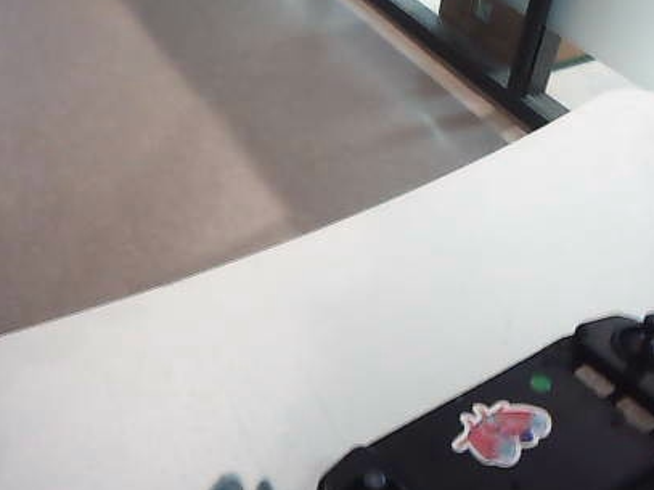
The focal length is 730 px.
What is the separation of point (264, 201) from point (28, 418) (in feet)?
4.21

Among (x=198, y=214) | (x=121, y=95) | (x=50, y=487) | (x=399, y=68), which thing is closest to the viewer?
(x=50, y=487)

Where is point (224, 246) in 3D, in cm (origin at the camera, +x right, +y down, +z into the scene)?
(-21.8, 0.3, 154.3)

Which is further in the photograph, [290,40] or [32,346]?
[290,40]

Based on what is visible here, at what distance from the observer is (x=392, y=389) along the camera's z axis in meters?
0.41

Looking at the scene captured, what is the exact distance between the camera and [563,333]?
44.4 cm

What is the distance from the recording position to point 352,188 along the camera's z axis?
5.574 ft

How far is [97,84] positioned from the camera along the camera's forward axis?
195.5cm

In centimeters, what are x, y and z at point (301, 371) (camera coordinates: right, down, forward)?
(-1.5, 7.1, 41.3)

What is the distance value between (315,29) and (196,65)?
40.7 cm

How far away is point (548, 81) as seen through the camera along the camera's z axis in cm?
191.6

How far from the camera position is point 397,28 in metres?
2.26

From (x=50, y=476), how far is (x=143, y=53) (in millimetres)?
1880

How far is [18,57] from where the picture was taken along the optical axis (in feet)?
6.68

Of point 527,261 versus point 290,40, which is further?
point 290,40

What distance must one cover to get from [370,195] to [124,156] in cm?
60.0

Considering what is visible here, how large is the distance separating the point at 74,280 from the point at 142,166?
0.38 meters

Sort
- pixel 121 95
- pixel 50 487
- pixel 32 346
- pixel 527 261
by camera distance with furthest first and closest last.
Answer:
pixel 121 95 → pixel 527 261 → pixel 32 346 → pixel 50 487

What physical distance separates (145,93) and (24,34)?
488 mm

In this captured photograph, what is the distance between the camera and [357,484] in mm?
323

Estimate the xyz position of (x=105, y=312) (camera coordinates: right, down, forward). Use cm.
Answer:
(-13.2, 4.0, 43.5)

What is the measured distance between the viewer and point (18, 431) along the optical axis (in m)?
0.38

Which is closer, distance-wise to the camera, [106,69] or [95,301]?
[95,301]
